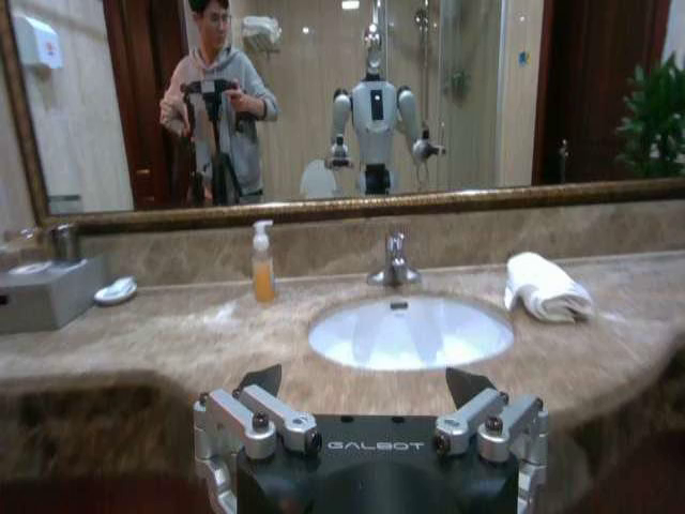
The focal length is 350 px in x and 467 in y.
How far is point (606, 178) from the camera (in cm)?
163.9
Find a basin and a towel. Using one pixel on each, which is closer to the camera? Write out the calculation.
Basin: pixel (412, 331), depth ≈ 80.1 cm
Towel: pixel (546, 287), depth ≈ 71.3 cm
Compare the depths: 71.3 < 80.1
Closer to the camera: towel
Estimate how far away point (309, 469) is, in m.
0.12
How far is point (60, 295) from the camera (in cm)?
80.4
